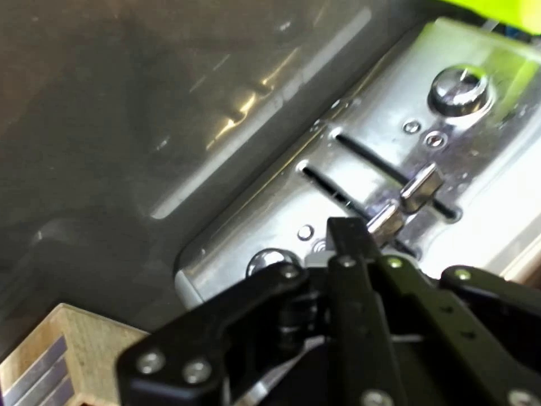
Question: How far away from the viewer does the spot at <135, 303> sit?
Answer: 35.6 cm

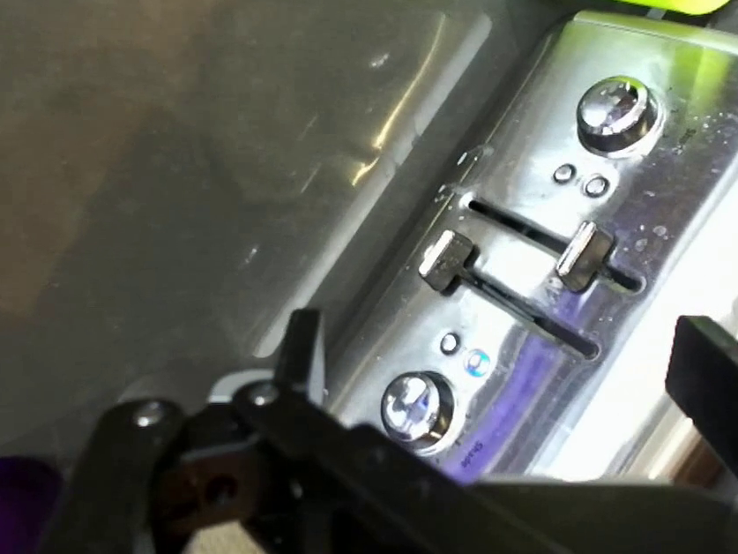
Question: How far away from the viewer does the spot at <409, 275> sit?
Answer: 34.3 cm

